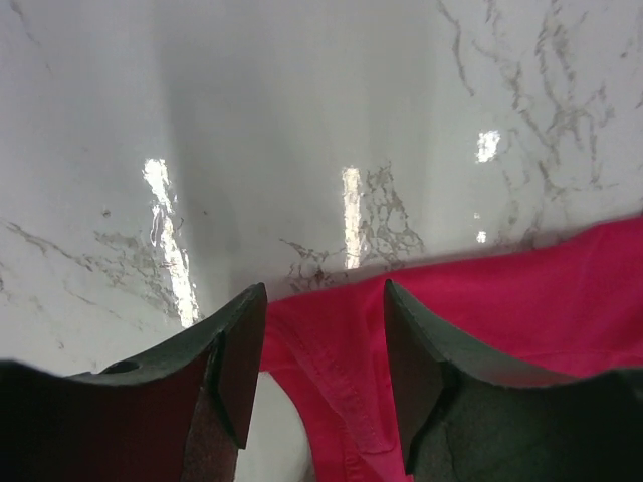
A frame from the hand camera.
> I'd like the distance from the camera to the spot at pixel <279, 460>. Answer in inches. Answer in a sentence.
Seen from the camera, the spot at pixel <279, 460> lies at a depth of 8.5 inches.
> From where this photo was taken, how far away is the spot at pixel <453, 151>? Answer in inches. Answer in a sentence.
Along the camera's viewing axis, the spot at pixel <453, 151> is 6.8 inches out.
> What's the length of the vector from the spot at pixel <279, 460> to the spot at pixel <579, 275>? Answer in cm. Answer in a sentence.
The actual distance between the spot at pixel <279, 460> and the spot at pixel <579, 275> is close to 19.1 centimetres.
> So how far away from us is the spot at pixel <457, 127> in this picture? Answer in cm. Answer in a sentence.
Seen from the camera, the spot at pixel <457, 127> lies at a depth of 17.0 centimetres.
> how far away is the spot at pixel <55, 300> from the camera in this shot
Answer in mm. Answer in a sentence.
Along the camera's viewing axis, the spot at pixel <55, 300> is 156 millimetres out.
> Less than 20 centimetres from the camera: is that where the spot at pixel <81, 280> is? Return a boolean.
true
